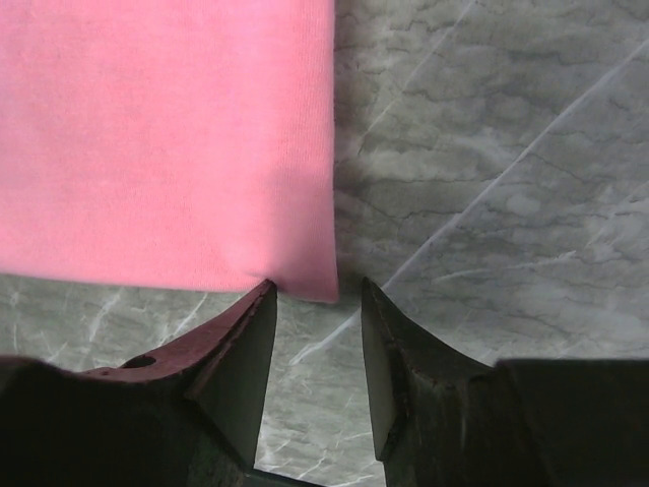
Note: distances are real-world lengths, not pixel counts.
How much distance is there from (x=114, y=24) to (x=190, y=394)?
3.75 inches

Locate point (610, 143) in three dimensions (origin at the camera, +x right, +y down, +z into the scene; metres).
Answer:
(0.081, -0.028, 0.109)

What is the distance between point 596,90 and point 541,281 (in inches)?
2.51

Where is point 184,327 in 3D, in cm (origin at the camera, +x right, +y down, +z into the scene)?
(-6.2, 3.7, 17.6)

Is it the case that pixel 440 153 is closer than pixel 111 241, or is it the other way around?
pixel 440 153

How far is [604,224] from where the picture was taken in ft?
0.40

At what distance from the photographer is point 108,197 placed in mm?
132

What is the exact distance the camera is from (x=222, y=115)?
0.11m

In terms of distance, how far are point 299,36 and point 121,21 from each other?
0.152 ft

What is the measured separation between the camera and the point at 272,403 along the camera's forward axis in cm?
19.8

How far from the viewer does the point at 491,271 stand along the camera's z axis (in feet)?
0.45

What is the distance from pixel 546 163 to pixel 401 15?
0.06 metres

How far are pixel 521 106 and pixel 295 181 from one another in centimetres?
6.7

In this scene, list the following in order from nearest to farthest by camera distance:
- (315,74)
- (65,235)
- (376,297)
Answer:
(315,74) < (376,297) < (65,235)

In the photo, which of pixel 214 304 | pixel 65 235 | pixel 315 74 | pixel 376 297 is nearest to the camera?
pixel 315 74

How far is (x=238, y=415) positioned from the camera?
92 mm

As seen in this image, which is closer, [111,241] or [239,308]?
[239,308]

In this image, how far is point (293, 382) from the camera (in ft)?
0.61

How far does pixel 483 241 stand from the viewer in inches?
5.19

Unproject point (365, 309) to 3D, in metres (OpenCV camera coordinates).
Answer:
(0.013, 0.021, 0.129)

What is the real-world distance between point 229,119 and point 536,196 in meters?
0.10

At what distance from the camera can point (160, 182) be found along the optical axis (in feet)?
0.42
